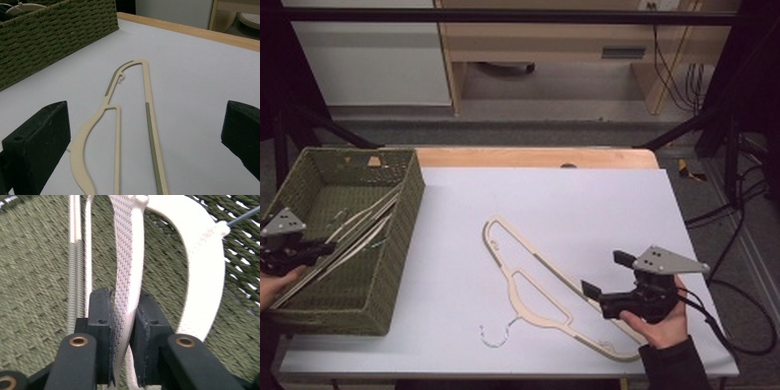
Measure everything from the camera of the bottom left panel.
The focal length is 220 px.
hey which is further back, point [62, 293] or point [72, 358] -> Point [62, 293].
Is the distance from the camera to point [24, 216] greater than the distance to point [182, 293]? -> Yes.
What is the true 3D distance from point [197, 289] to point [72, 358]? A rough figure will do. -> Roughly 6 cm.
